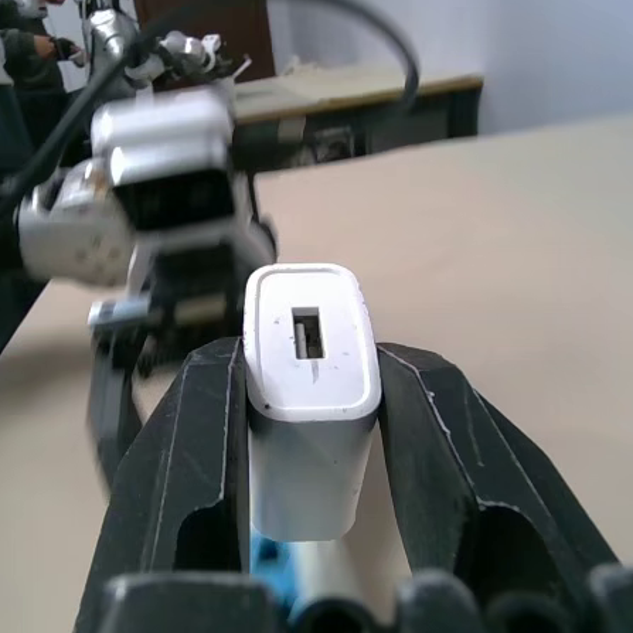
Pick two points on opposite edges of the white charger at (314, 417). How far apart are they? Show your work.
Real size ≈ 5.4 cm
Edge pixels: (307, 264), (321, 540)
Size in pixels = sqrt((321 - 307)^2 + (540 - 264)^2) = 276 px
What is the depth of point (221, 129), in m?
0.179
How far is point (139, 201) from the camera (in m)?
0.188
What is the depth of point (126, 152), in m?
0.177
